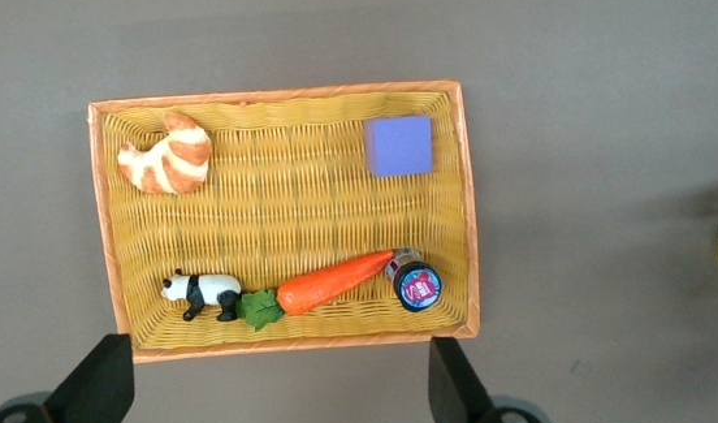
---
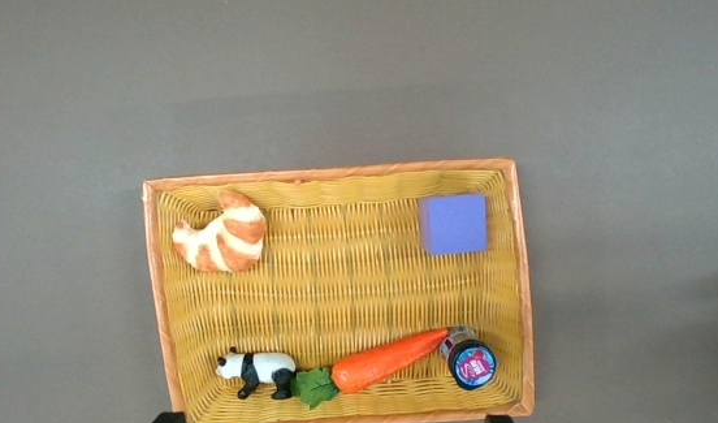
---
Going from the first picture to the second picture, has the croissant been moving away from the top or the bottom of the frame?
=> the top
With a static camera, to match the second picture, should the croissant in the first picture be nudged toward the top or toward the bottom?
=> toward the bottom
